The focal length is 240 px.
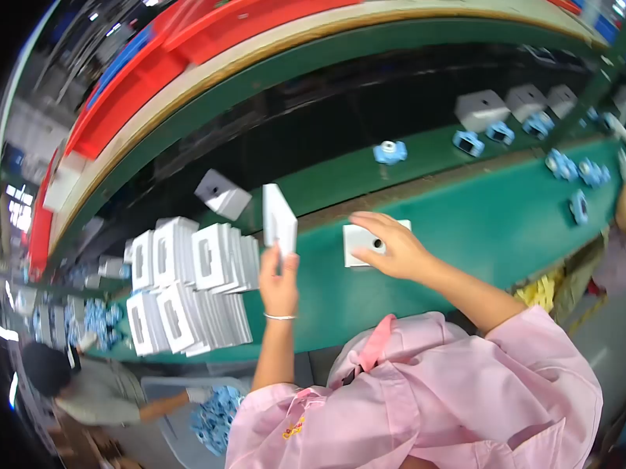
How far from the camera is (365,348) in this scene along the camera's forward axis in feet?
1.210

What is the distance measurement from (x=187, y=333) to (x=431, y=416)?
0.461m

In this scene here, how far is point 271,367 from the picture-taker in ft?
1.141

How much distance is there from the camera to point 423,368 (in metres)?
0.211

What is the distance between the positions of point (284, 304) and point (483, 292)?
0.304m

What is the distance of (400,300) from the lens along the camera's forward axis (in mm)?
547

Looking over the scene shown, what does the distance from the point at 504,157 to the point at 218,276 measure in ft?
2.808

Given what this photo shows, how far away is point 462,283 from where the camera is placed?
0.925 feet

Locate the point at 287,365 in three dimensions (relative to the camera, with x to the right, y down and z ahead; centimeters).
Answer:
(-4.9, 22.0, 36.2)

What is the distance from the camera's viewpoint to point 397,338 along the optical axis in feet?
1.176

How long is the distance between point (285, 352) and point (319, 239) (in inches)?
12.96

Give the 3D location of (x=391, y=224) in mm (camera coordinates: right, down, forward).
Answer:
(113, -15, 333)

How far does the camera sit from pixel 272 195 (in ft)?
1.185

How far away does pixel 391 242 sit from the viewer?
0.311 metres

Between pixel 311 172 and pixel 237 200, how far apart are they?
0.234 metres

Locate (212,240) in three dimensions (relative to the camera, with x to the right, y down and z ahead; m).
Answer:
(-0.235, 0.015, 0.523)

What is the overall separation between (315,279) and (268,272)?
279mm

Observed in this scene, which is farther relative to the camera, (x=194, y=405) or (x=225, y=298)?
(x=194, y=405)

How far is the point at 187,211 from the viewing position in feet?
3.578
